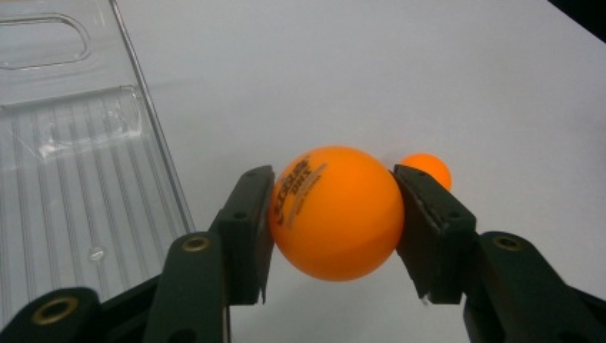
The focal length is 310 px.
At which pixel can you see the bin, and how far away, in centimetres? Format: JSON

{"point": [65, 177], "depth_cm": 19}

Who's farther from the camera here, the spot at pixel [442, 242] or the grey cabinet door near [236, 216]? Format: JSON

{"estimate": null}

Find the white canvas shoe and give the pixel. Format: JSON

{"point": null}

